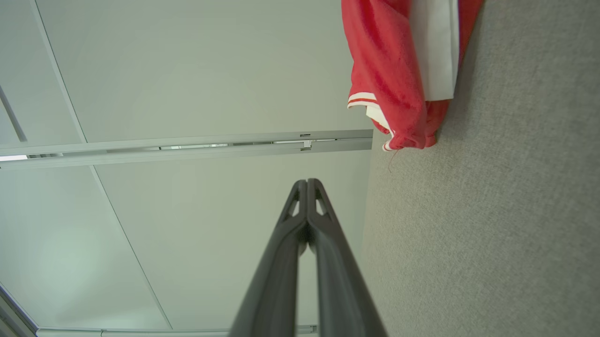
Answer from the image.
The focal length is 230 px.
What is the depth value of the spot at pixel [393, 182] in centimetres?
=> 28.5cm
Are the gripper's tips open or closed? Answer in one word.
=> Closed
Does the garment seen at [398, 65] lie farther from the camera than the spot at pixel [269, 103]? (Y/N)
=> N
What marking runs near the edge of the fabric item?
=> It has white and red stripes along its edge.
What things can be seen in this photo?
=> A red and white piece of fabric, a grey textured surface, pale panels and a dark gripper are in view.
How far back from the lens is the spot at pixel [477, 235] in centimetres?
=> 16.0cm
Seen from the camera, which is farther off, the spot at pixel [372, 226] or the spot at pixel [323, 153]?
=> the spot at pixel [323, 153]
